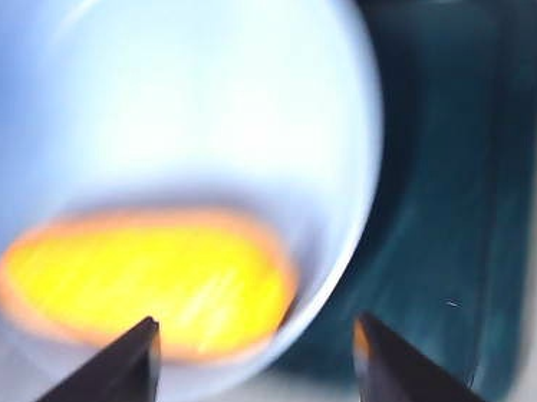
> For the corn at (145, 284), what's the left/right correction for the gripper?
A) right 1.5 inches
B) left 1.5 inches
B)
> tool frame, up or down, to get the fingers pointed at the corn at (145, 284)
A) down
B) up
A)
